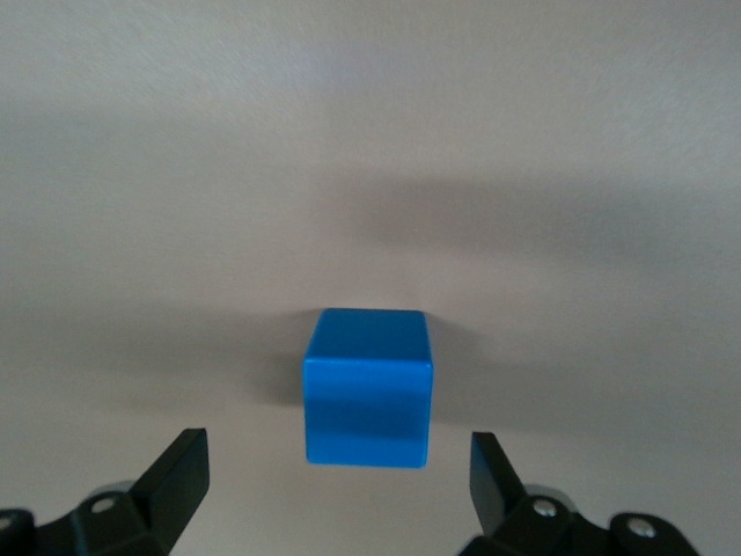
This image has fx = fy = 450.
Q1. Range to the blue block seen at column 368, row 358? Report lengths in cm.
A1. 16.5

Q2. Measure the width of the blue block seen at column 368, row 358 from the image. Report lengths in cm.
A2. 4.7

